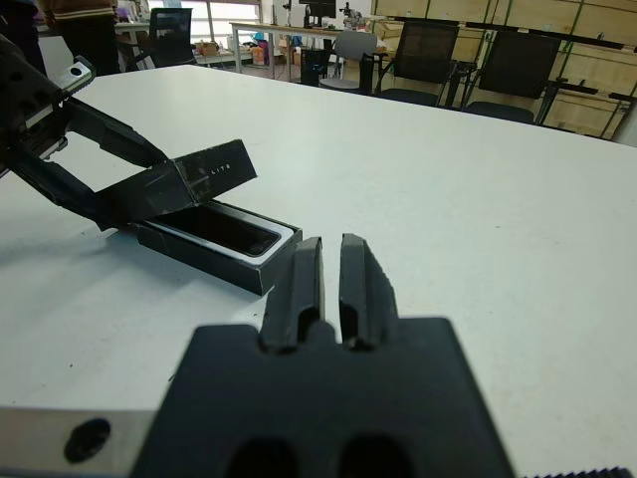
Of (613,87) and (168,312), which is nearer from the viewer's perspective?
(168,312)

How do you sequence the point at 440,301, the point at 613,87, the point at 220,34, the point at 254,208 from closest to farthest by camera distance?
the point at 440,301 < the point at 254,208 < the point at 613,87 < the point at 220,34

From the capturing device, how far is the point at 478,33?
183.9 cm

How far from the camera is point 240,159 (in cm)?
19.5

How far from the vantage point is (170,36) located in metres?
1.869

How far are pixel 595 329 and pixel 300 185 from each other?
246mm

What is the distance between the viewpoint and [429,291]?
0.187m

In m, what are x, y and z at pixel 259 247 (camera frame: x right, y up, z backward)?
(-0.042, 0.005, -0.178)

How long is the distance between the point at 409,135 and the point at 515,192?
0.179 meters

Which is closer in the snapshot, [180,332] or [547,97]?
[180,332]

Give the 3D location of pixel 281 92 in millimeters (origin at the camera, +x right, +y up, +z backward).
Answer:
(-95, 325, -586)

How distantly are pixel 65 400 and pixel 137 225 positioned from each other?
0.109 m

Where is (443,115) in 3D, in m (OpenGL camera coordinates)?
(0.202, 0.248, -0.521)

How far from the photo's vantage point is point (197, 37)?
120.31 inches

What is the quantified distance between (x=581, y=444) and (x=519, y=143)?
0.418 m

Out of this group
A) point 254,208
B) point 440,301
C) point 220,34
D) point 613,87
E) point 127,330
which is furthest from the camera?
point 220,34

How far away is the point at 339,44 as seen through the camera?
2.135 m

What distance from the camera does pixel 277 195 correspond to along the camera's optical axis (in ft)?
0.889

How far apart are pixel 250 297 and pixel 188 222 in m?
0.069

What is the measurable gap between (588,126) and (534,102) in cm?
34.9

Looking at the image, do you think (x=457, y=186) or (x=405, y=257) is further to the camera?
(x=457, y=186)

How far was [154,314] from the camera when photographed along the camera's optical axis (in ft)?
0.529

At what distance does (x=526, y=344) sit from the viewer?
0.161m
